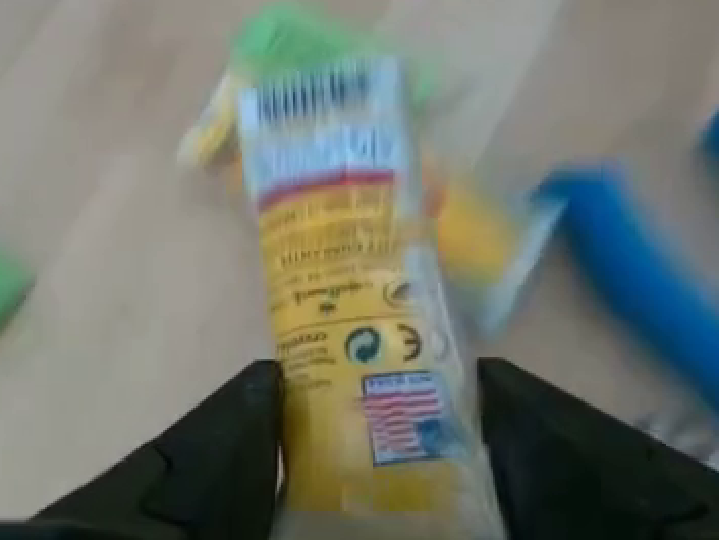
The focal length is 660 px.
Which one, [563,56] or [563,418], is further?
[563,56]

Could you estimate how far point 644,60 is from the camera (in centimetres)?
20.2

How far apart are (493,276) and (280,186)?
79 millimetres

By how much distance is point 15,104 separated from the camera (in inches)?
7.77

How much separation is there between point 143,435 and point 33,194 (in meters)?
0.079

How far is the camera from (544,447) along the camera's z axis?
0.269 feet

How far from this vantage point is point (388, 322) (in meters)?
0.100

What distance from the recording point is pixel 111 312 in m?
0.183

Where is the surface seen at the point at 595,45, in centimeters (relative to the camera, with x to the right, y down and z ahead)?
(7.1, -6.8, 20.3)

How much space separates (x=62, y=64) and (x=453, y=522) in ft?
0.597

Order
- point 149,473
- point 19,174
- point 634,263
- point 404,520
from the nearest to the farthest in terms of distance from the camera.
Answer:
point 149,473 → point 404,520 → point 634,263 → point 19,174

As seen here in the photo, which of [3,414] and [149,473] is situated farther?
[3,414]

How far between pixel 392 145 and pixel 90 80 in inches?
5.35

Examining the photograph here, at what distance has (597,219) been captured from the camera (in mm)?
172

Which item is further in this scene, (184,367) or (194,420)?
(184,367)

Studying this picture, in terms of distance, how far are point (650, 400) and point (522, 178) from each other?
0.227 feet

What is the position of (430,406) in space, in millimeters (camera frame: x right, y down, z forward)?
(10, 20, 97)

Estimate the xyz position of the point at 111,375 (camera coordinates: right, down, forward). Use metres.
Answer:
(-0.069, 0.029, 0.179)

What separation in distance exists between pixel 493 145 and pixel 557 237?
0.106 feet

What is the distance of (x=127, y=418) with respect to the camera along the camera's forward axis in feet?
0.578

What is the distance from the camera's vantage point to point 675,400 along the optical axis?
0.179m

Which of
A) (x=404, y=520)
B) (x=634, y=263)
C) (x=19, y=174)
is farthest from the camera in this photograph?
(x=19, y=174)

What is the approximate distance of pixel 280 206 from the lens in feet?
0.343
